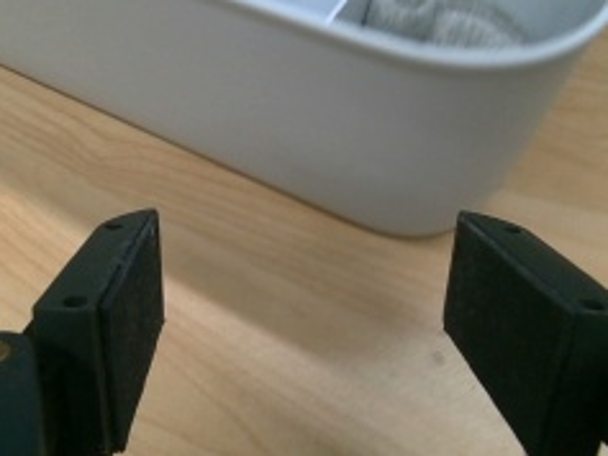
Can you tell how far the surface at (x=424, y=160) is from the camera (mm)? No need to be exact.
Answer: 145 mm
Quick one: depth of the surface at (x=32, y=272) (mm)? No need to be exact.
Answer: 170 mm
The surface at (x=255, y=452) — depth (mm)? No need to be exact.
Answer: 144 mm
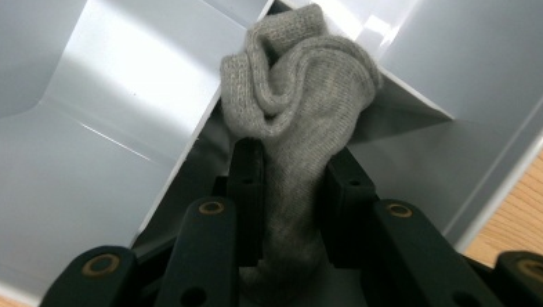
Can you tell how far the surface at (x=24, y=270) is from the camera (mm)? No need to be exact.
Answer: 62 mm
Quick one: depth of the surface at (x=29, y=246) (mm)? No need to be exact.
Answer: 68 mm
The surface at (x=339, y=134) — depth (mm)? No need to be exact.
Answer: 86 mm
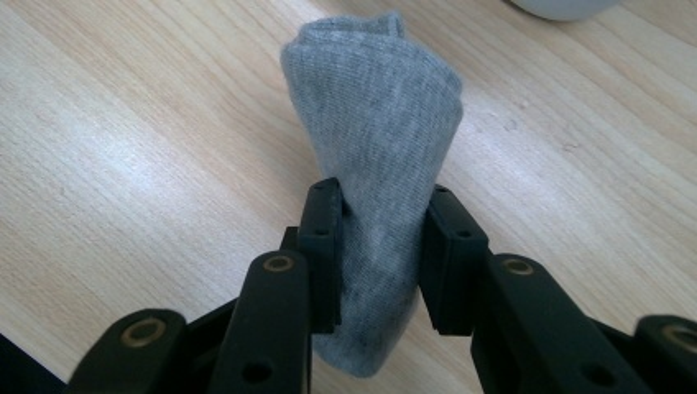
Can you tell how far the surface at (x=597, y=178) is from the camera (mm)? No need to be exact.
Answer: 140 mm
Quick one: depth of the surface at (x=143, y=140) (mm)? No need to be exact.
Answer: 131 mm
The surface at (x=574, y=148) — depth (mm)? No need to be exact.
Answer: 139 mm
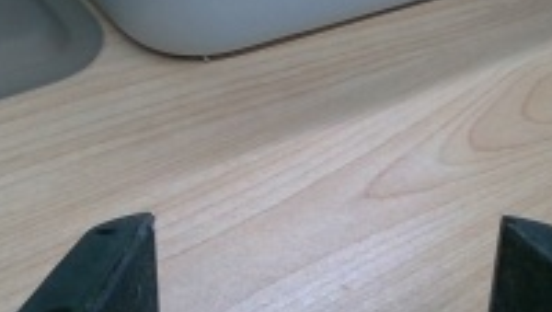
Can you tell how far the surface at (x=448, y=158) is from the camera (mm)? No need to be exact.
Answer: 188 mm
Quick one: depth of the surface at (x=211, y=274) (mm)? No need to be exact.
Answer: 143 mm
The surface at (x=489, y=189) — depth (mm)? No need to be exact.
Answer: 181 mm
